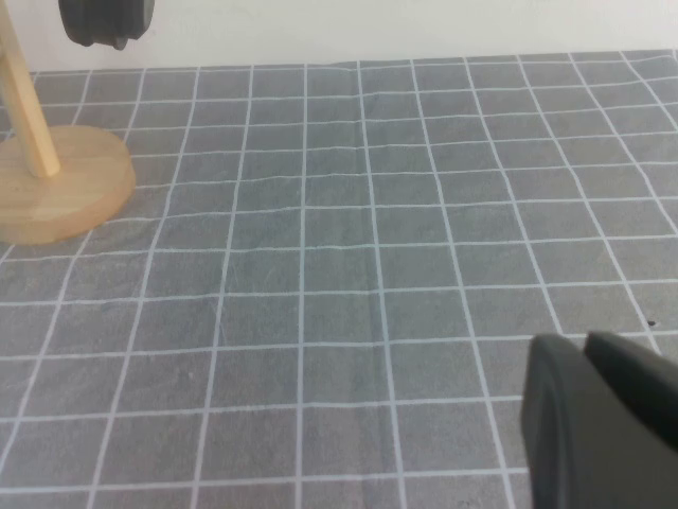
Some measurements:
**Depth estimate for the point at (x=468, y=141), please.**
About 53 centimeters from the camera.

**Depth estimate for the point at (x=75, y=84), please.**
About 61 centimeters from the camera.

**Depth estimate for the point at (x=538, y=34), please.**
About 60 centimeters from the camera.

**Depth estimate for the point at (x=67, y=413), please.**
About 35 centimeters from the camera.

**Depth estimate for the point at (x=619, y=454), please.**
About 8 centimeters from the camera.

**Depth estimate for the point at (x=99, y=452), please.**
About 33 centimeters from the camera.

